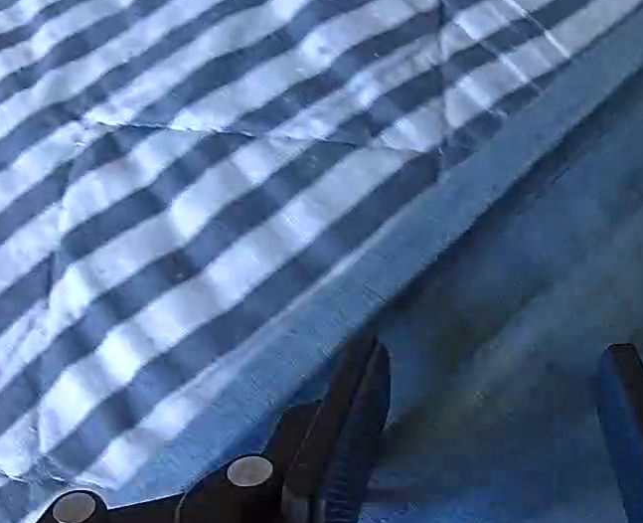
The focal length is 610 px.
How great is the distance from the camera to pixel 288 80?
0.19 meters

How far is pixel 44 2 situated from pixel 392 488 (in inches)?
7.84

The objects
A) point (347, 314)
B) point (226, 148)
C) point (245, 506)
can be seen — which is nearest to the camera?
point (245, 506)

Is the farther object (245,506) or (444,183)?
(444,183)

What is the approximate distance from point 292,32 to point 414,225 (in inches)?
3.34

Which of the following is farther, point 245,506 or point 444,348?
point 444,348

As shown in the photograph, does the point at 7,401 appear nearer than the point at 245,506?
No

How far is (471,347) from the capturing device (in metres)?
0.15

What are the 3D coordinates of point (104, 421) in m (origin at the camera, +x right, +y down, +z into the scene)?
(-0.060, 0.043, 0.155)

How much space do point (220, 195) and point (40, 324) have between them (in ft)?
0.21

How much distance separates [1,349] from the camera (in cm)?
16.1

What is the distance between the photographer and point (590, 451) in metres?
0.14

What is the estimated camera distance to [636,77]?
175 mm

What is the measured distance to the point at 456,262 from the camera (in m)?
0.16

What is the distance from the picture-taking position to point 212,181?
0.585 feet

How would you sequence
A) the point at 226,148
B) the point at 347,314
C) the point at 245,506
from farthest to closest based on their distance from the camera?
the point at 226,148
the point at 347,314
the point at 245,506

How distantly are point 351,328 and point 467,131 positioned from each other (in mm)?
77

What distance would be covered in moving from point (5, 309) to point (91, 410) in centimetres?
4.0

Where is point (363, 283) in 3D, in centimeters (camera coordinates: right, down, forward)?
(1.0, 0.5, 15.0)

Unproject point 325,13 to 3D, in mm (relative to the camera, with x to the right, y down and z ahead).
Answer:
(-1, -83, 199)

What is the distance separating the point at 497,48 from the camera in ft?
0.65

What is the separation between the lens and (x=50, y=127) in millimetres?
183
